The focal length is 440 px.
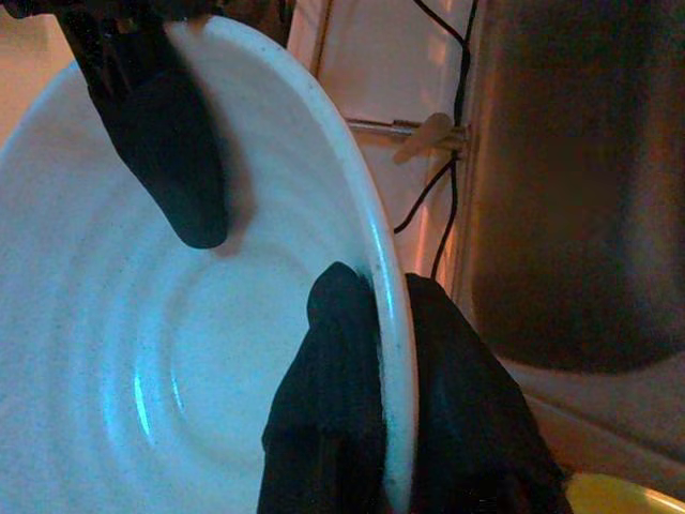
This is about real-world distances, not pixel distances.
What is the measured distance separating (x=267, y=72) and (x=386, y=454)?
75 millimetres

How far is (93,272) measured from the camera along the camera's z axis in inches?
6.28

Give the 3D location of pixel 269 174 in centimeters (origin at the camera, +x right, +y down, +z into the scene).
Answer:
(-2.1, -2.3, 12.1)

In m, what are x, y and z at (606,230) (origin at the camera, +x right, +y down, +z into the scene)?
(0.240, -0.024, 0.393)

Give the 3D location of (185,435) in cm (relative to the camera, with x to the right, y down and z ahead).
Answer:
(-5.3, 6.0, 14.4)

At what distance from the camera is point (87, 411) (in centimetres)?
15.5

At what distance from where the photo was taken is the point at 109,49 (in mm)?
108

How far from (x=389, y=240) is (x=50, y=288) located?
0.478 feet

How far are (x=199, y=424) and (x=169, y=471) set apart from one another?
1.9 cm

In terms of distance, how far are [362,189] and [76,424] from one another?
0.15 meters

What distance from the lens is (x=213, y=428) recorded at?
13.8 cm

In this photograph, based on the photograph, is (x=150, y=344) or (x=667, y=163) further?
(x=667, y=163)

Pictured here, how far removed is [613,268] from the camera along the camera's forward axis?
1.255ft

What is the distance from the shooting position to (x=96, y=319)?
161 mm

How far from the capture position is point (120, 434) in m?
0.15

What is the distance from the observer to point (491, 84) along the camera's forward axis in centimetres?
44.3

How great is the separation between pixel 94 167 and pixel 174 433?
0.315ft

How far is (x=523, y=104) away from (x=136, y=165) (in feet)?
1.34

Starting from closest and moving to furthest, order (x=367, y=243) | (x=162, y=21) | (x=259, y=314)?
1. (x=367, y=243)
2. (x=162, y=21)
3. (x=259, y=314)

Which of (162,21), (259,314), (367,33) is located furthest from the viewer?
(367,33)

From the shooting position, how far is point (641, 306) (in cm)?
35.8

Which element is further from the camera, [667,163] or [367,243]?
[667,163]

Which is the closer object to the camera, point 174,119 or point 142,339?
point 174,119
